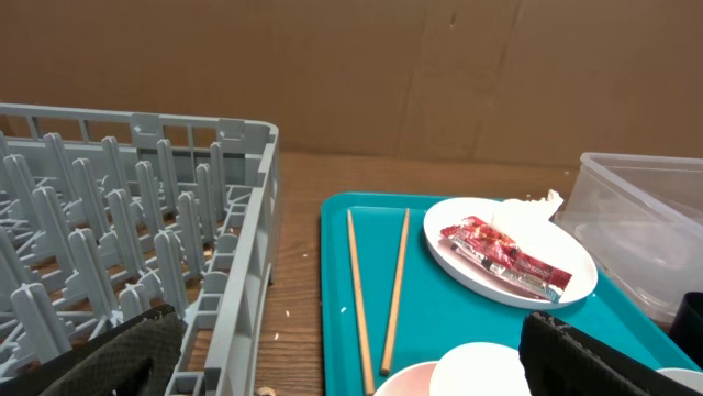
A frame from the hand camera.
The sideways correction needed to align the end effector with the chopsticks at (357, 297) is 4 mm right.
Looking down the gripper's axis, the fingertips are behind the chopsticks at (357, 297) by 180 mm.
